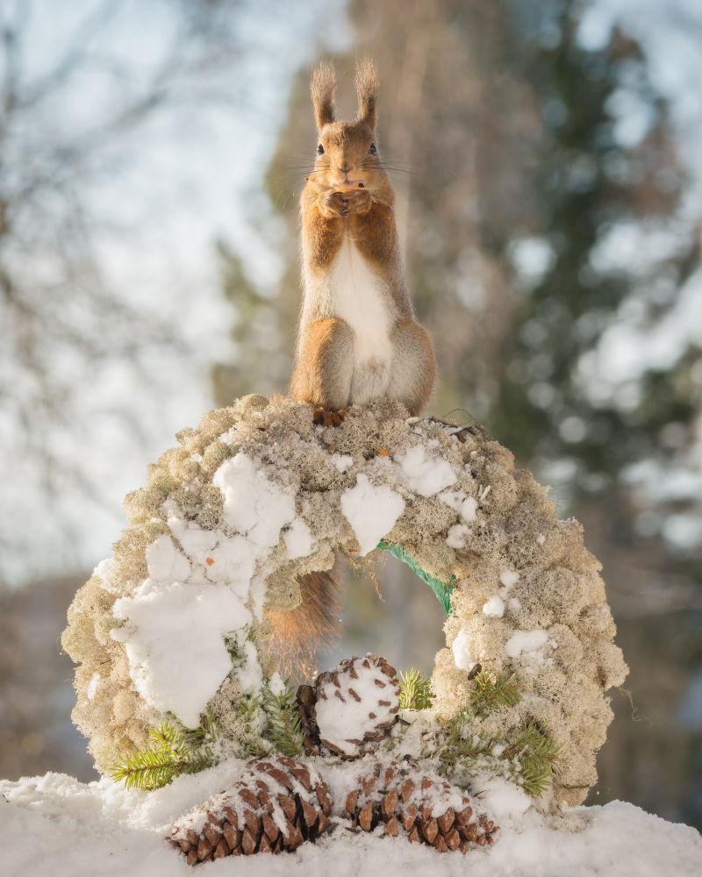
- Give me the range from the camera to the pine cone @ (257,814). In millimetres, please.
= 842
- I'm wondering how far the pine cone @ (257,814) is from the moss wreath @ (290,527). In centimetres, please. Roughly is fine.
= 20
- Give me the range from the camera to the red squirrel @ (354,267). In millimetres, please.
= 965
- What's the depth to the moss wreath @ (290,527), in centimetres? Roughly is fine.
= 92
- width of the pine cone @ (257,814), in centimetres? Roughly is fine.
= 6
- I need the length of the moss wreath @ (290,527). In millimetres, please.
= 366
